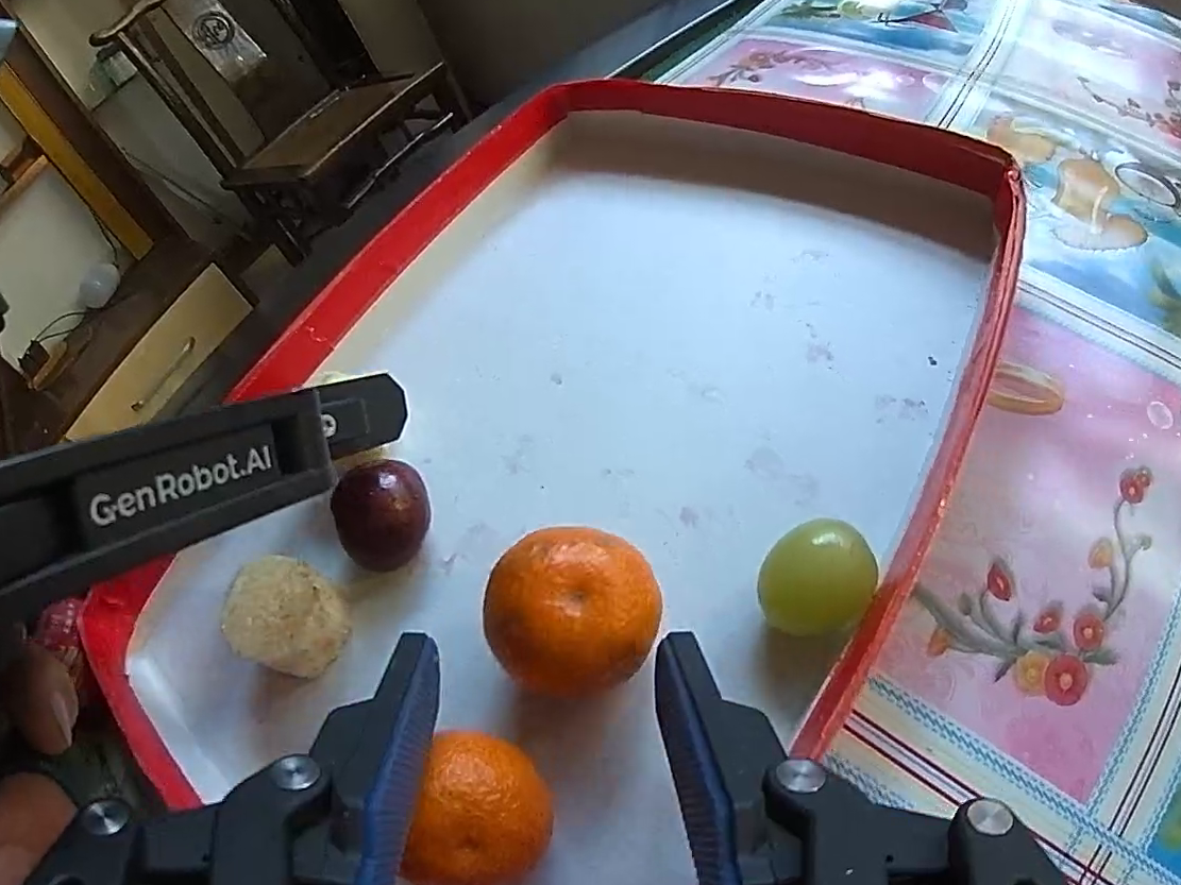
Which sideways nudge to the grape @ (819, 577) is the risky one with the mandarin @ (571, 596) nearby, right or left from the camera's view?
Left.
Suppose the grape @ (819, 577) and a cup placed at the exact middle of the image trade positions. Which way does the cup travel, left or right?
Right.
